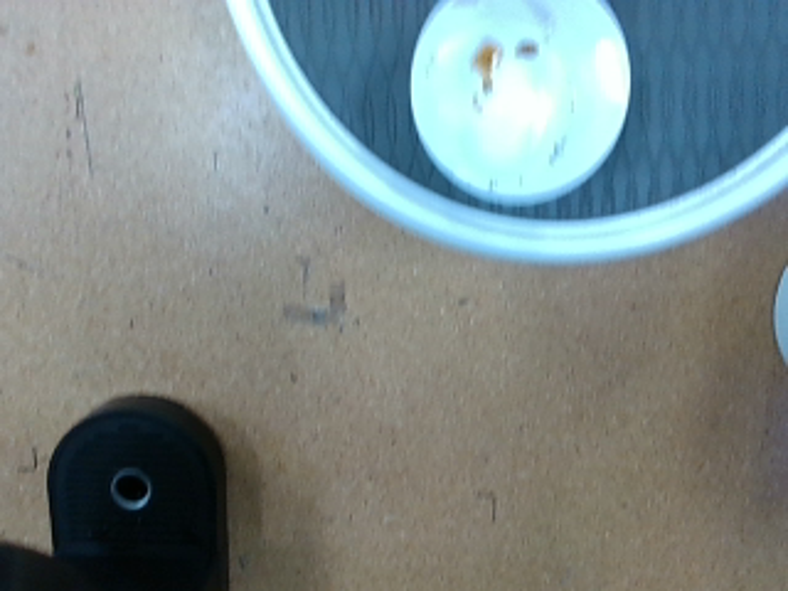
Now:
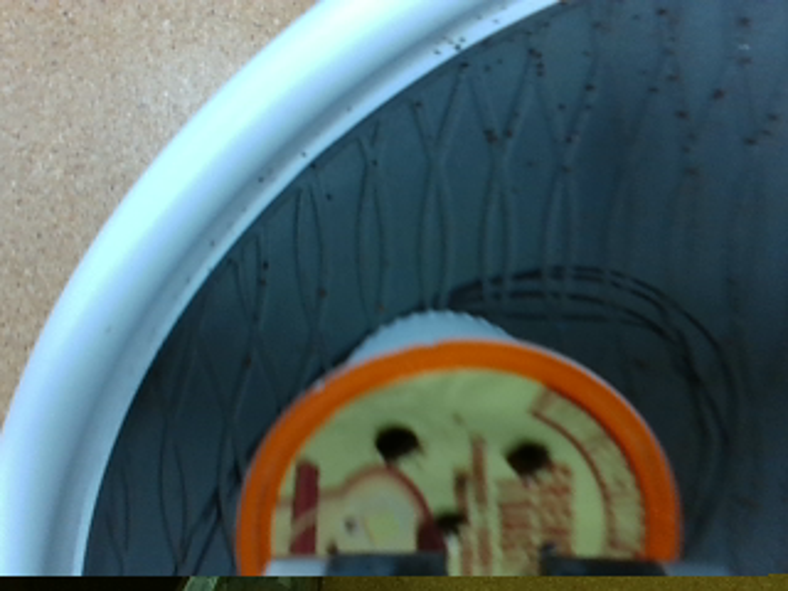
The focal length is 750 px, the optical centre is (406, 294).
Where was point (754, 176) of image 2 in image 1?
out of view
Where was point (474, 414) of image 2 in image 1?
out of view
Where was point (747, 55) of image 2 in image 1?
out of view
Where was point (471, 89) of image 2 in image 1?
out of view
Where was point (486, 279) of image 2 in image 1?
out of view
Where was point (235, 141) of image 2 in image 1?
out of view
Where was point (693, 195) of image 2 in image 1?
out of view
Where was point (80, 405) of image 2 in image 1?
out of view
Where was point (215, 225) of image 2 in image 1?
out of view
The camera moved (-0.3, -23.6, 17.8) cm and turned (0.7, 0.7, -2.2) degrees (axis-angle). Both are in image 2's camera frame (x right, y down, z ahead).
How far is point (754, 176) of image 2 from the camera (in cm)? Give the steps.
Same point in image 1: out of view, so can't triangulate
Depth ≈ 11.9 cm
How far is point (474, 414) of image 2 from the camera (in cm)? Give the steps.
Same point in image 1: out of view, so can't triangulate
Depth ≈ 8.5 cm
